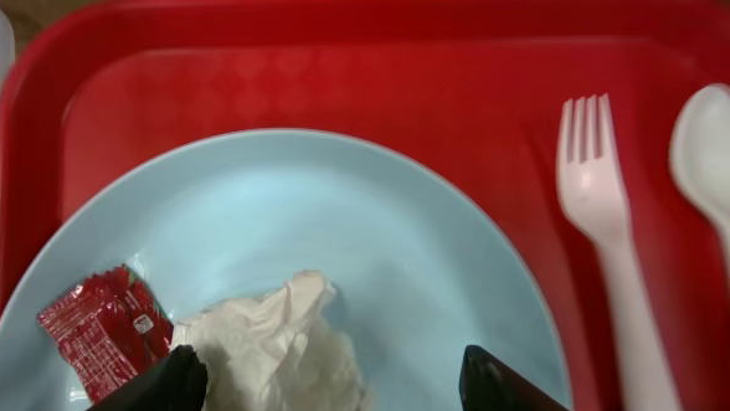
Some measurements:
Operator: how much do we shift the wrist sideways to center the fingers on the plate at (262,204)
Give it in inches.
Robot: My estimate is 1 inch to the left.
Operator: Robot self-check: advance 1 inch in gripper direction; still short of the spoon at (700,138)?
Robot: yes
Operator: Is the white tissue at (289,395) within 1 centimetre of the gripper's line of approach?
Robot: no
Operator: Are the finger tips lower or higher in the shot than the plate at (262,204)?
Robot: The finger tips are lower in the shot.
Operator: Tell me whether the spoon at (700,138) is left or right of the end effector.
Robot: It's right for the spoon at (700,138).
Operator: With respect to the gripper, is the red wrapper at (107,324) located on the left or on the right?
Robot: Going by the photo, left.
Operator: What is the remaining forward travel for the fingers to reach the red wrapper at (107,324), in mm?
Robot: That'd be 34 millimetres.
